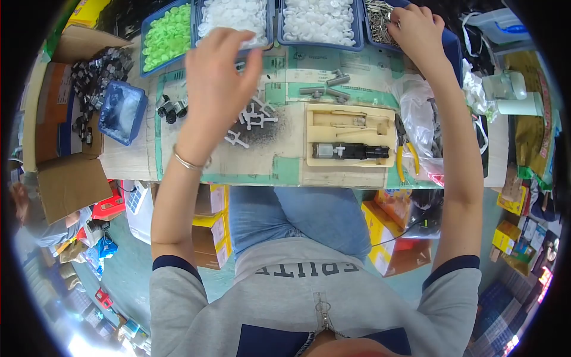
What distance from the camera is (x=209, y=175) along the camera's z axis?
28.8 centimetres

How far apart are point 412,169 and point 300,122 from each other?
215mm

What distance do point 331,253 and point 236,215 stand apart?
0.23 meters

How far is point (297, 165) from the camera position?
0.925 ft

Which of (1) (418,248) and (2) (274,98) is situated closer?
(2) (274,98)

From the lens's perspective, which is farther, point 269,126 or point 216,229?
point 216,229

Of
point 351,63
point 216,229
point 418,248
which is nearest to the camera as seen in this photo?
point 351,63

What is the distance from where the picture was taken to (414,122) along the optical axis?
0.769ft

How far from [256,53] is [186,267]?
298 millimetres

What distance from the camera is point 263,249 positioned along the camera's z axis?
1.168ft

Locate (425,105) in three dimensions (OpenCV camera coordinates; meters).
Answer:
(0.224, -0.120, 0.221)

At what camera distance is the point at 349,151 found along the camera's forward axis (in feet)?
0.83

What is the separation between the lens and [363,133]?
248 mm

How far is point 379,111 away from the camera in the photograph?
24.0 centimetres

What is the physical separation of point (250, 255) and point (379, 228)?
2.054 feet

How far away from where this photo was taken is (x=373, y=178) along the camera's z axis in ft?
0.93

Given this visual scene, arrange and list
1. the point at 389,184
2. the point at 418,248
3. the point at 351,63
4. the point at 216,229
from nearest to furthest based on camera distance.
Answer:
the point at 351,63
the point at 389,184
the point at 216,229
the point at 418,248

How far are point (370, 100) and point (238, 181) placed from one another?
9.85 inches

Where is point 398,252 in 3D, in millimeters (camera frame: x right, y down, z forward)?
(527, 356, 712)

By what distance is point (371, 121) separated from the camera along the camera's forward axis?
0.812 feet

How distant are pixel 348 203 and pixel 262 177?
17.7 cm

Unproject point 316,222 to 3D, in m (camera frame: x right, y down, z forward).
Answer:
(0.052, 0.084, 0.340)

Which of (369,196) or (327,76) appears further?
(369,196)
